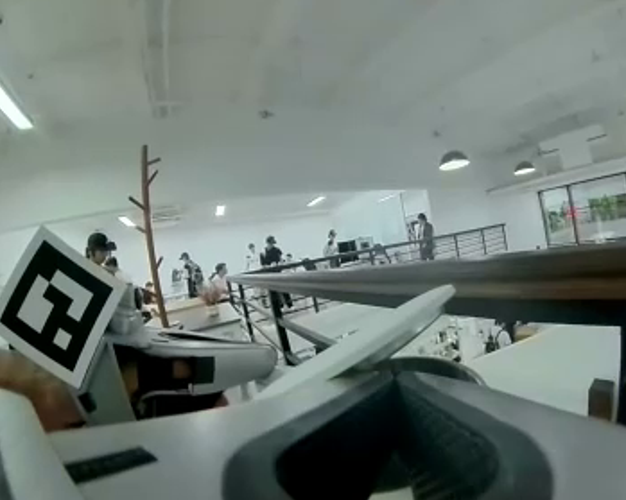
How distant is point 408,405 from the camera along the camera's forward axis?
8.9 cm

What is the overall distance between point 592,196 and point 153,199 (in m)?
8.467

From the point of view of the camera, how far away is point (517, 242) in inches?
192.60

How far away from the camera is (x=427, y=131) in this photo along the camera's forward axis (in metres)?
4.631

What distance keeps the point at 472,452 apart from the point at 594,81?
529.9 centimetres

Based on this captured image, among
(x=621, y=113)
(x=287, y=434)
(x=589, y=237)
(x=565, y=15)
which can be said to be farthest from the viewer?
(x=589, y=237)

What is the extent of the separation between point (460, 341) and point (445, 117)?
4659 mm

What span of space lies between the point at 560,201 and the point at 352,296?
20.821 ft

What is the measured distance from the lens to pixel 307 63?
10.574 ft

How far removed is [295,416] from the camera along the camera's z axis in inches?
3.06

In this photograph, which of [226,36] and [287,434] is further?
[226,36]

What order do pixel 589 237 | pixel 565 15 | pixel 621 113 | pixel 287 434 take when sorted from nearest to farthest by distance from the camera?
pixel 287 434 < pixel 565 15 < pixel 621 113 < pixel 589 237

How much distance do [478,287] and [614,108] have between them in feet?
19.745

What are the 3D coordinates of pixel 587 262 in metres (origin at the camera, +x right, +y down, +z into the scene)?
(0.243, 0.014, 0.162)

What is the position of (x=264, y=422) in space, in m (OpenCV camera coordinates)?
(-0.017, 0.051, 0.077)

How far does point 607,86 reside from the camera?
216.4 cm

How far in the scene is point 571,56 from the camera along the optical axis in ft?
6.641

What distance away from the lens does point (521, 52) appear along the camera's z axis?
2.356m

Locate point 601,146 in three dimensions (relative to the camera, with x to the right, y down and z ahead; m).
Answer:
(5.391, -2.106, 3.069)

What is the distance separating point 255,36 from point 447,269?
354.6cm

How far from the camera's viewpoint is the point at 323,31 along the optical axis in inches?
106.22

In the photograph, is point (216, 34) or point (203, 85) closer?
point (216, 34)
